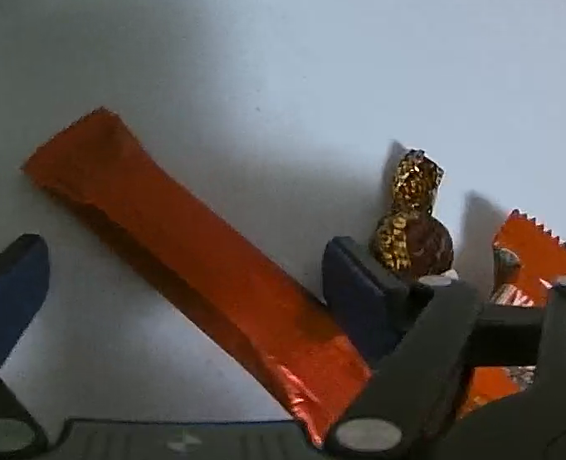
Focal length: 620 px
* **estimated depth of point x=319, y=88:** 0.195 meters
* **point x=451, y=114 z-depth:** 0.197 meters
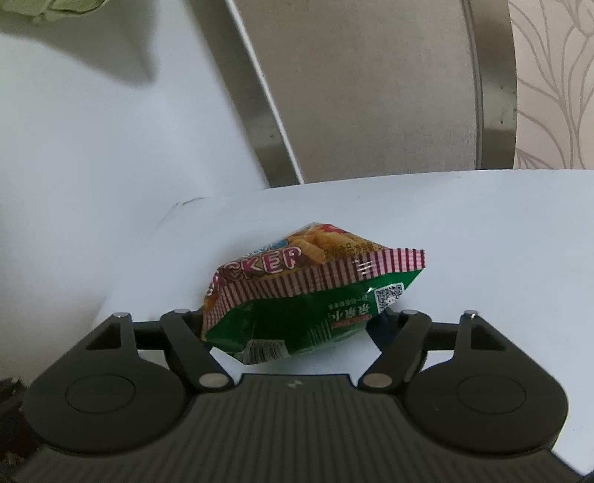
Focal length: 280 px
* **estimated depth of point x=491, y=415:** 0.036 meters
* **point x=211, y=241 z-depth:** 0.314 meters
